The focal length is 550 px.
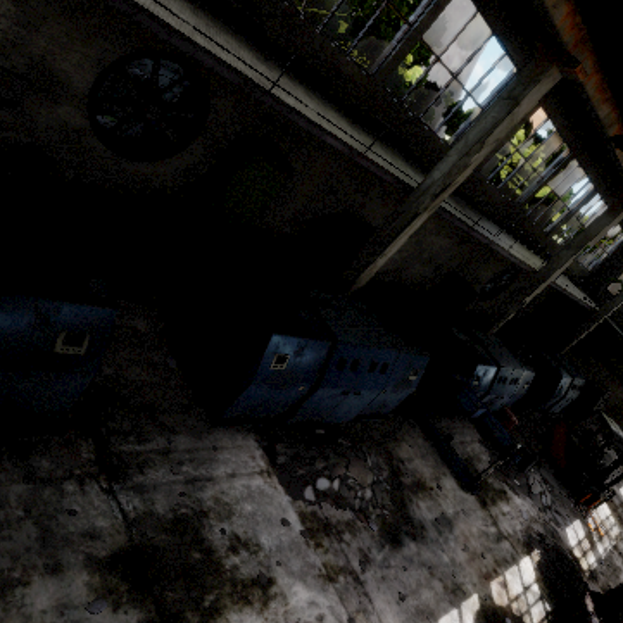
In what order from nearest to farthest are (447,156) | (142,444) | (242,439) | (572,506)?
(142,444) < (242,439) < (447,156) < (572,506)

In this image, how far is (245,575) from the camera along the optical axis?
7005mm

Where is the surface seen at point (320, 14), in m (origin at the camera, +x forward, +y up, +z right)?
(22.95, 11.85, 0.48)

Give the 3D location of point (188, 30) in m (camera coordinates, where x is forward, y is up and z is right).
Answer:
(7.71, 3.69, -1.57)

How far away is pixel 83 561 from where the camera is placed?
19.3 ft

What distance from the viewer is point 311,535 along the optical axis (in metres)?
8.27

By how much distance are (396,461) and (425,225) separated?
9.08 meters

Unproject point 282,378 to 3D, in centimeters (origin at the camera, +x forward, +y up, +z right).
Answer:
(882, -109, -43)

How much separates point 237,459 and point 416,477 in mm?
4802

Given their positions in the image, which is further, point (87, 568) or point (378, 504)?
point (378, 504)

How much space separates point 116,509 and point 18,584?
1.34 m

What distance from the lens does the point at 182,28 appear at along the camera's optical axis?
24.6 feet

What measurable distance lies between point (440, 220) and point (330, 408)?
33.0 ft

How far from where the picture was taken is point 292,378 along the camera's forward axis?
29.5ft

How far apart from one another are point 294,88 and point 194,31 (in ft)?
9.04

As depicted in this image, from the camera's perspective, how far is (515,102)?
35.3 feet

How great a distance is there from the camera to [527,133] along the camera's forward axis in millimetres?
30809

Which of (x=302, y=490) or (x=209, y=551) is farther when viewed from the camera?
(x=302, y=490)

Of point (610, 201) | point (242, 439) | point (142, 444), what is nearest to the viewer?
point (142, 444)

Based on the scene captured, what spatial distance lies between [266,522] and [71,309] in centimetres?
405

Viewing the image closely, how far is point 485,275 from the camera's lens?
2315 cm

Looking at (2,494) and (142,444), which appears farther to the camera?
(142,444)

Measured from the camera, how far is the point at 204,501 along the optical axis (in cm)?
748
